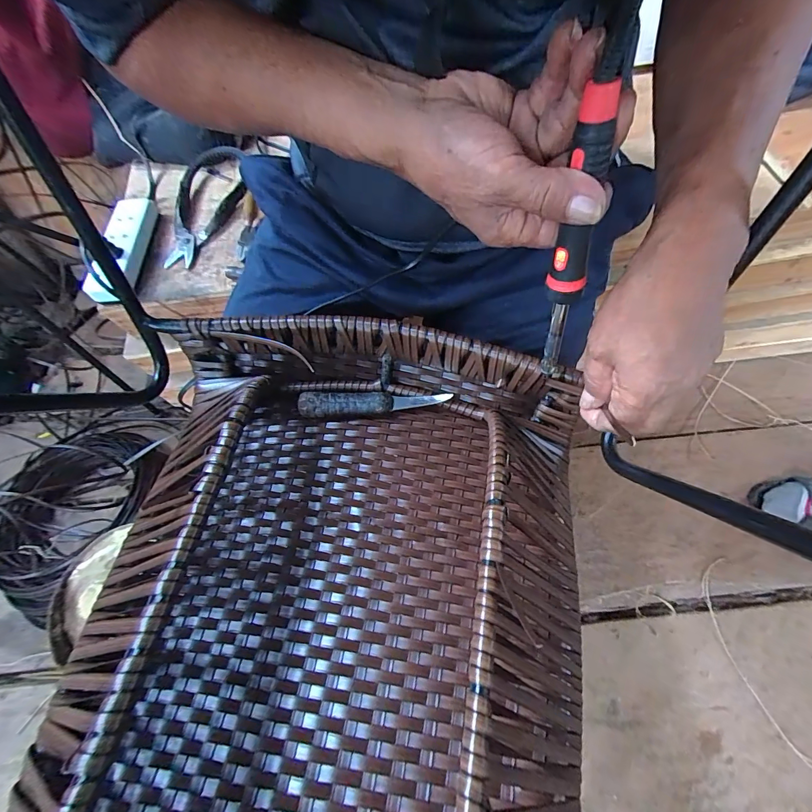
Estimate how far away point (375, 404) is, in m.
0.363
